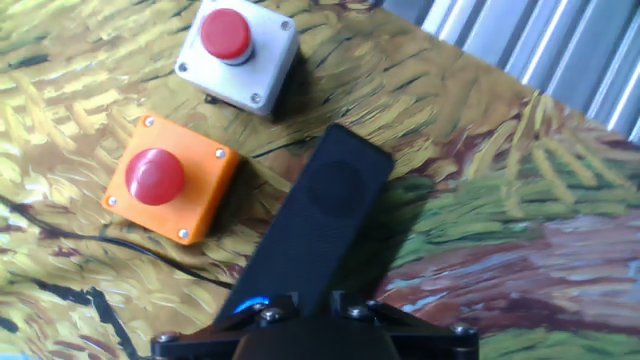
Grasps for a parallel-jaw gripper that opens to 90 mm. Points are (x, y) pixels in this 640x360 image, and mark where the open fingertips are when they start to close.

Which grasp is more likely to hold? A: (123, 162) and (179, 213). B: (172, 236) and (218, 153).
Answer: A

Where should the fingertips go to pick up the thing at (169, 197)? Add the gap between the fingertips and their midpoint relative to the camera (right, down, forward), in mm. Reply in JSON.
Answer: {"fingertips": [[160, 220], [163, 134]], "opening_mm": 61, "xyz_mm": [-114, 1, 320]}

